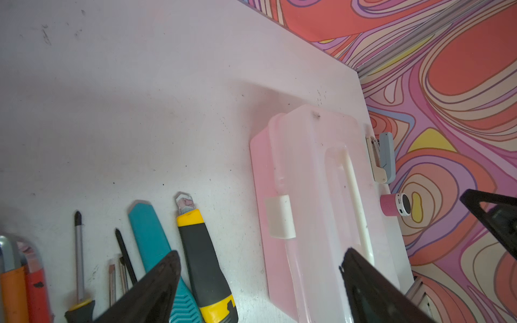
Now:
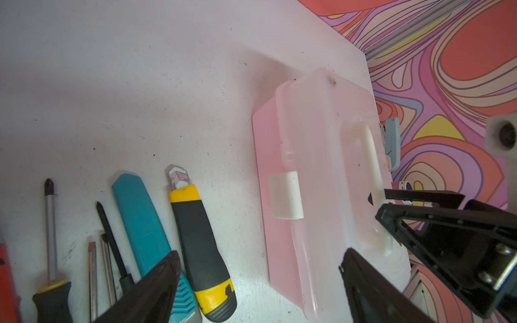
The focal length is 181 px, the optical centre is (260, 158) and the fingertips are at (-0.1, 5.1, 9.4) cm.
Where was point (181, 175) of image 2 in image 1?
[187, 201]
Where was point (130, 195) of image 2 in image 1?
[143, 221]
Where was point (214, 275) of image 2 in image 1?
[216, 291]
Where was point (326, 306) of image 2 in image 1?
[318, 319]
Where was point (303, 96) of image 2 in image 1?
[291, 130]
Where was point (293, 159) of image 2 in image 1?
[284, 183]
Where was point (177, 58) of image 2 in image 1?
[182, 97]
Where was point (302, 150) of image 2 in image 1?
[292, 176]
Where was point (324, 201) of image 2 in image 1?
[311, 223]
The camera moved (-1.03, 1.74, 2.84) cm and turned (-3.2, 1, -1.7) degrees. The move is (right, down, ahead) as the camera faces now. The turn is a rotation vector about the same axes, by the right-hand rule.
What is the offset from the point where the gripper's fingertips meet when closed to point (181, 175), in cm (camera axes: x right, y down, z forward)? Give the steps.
Match in image 1: (187, 201)
Lens distortion: small, but non-square pixels can throw off triangulation
Depth ≈ 20.2 cm
Right of the camera = (x - centre x) × depth / focal length = (181 - 260) × 20.2 / 181 = -8.8 cm
Down from the camera = (y - centre y) × depth / focal length = (175 - 158) × 20.2 / 181 = 1.9 cm
Offset = (right, down, depth) - fingertips = (-8.8, 1.9, 20.2) - (-0.1, 5.1, 9.4) = (-8.7, -3.2, 10.8) cm
Would closing now pinch that exact spot? no
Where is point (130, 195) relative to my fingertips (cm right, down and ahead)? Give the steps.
Match in image 1: (143, 221)
Lens distortion: small, but non-square pixels can throw off triangulation
Depth ≈ 17.0 cm
Right of the camera ≈ -12.2 cm
Down from the camera ≈ 3.2 cm
Offset = (right, down, depth) - fingertips = (-12.2, 3.2, 17.0) - (-0.1, 5.1, 9.4) = (-12.1, -1.9, 7.6) cm
Would closing now pinch that exact spot? no
